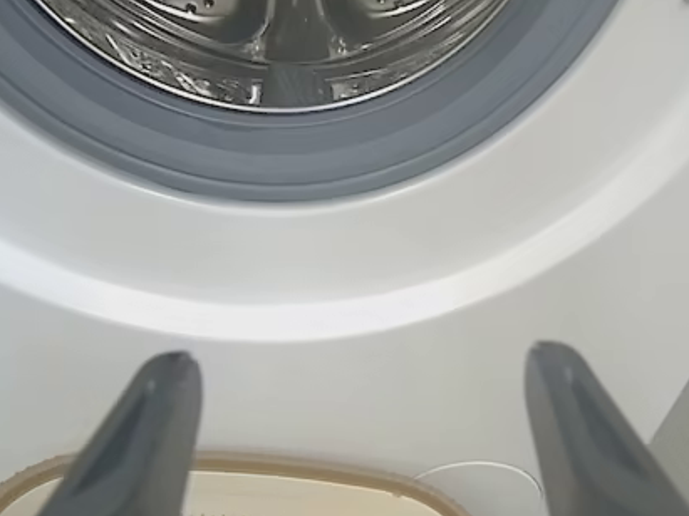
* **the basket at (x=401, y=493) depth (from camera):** 48.9 centimeters
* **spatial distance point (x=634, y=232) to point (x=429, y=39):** 14.0 centimeters
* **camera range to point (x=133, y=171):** 38.7 centimeters
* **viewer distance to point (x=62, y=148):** 37.9 centimeters
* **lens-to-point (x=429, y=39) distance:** 38.9 centimeters
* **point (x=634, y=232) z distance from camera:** 40.9 centimeters
